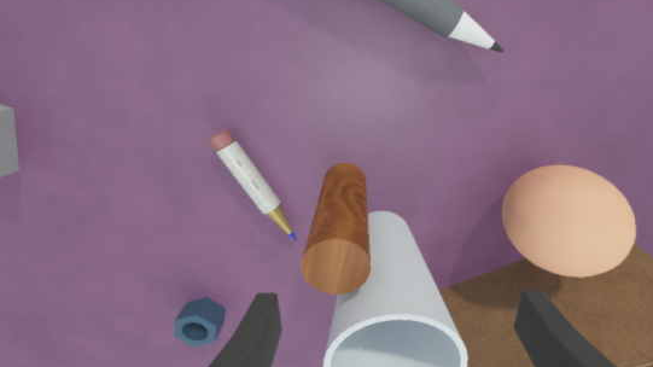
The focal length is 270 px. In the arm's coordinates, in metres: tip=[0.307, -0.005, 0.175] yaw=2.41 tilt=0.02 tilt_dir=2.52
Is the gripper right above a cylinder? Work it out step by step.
Cylinder: at (339, 233)
Going straight down, the gripper lands at: (380, 191)
Gap right in the image: about -0.024 m
Gap up in the image: about 0.023 m, ignoring height (the point only appears below the landing spot because of the viewpoint)
Image right, in the arm's axes = (cos(yaw), sin(yaw)) = (cos(2.41), sin(2.41)) = (-0.744, 0.668)
Image up, in the arm's axes = (-sin(yaw), cos(yaw)) = (-0.668, -0.744)
Move = gap right * image right + gap up * image up = -0.024 * (-0.744, 0.668) + 0.023 * (-0.668, -0.744) = (0.002, -0.033) m
New position = tip + move = (0.307, -0.005) + (0.002, -0.033) = (0.309, -0.038) m
Length of the move = sqrt(0.002^2 + (-0.033)^2) = 0.033 m
Lined up (within 0.02 m)? 0.033 >= 0.02, so no
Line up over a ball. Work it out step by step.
Ball: at (569, 221)
Going straight down, the gripper lands at: (380, 191)
Gap right in the image: about 0.095 m
Gap up in the image: about 0.013 m, ignoring height (the point only appears below the landing spot because of the viewpoint)
Image right, in the arm's axes = (cos(yaw), sin(yaw)) = (cos(2.41), sin(2.41)) = (-0.744, 0.668)
Image up, in the arm's axes = (-sin(yaw), cos(yaw)) = (-0.668, -0.744)
Move = gap right * image right + gap up * image up = 0.095 * (-0.744, 0.668) + 0.013 * (-0.668, -0.744) = (-0.079, 0.054) m
New position = tip + move = (0.307, -0.005) + (-0.079, 0.054) = (0.228, 0.049) m
Length of the move = sqrt((-0.079)^2 + 0.054^2) = 0.096 m
Lined up before the move (within 0.02 m)? 0.096 >= 0.02, so no
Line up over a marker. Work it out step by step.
Marker: at (250, 178)
Going straight down, the gripper lands at: (380, 191)
Gap right in the image: about -0.087 m
Gap up in the image: about 0.019 m
Image right, in the arm's axes = (cos(yaw), sin(yaw)) = (cos(2.41), sin(2.41)) = (-0.744, 0.668)
Image up, in the arm's axes = (-sin(yaw), cos(yaw)) = (-0.668, -0.744)
Move = gap right * image right + gap up * image up = -0.087 * (-0.744, 0.668) + 0.019 * (-0.668, -0.744) = (0.052, -0.072) m
New position = tip + move = (0.307, -0.005) + (0.052, -0.072) = (0.359, -0.077) m
Length of the move = sqrt(0.052^2 + (-0.072)^2) = 0.089 m
Lined up before the move (within 0.02 m)? 0.089 >= 0.02, so no
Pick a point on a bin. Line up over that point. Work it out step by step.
Bin: at (623, 327)
Going straight down, the gripper lands at: (380, 191)
Gap right in the image: about 0.138 m
Gap up in the image: about -0.055 m
Image right, in the arm's axes = (cos(yaw), sin(yaw)) = (cos(2.41), sin(2.41)) = (-0.744, 0.668)
Image up, in the arm's axes = (-sin(yaw), cos(yaw)) = (-0.668, -0.744)
Move = gap right * image right + gap up * image up = 0.138 * (-0.744, 0.668) + (-0.055) * (-0.668, -0.744) = (-0.066, 0.133) m
New position = tip + move = (0.307, -0.005) + (-0.066, 0.133) = (0.241, 0.128) m
Length of the move = sqrt((-0.066)^2 + 0.133^2) = 0.148 m
Lined up before the move (within 0.02 m)? 0.148 >= 0.02, so no
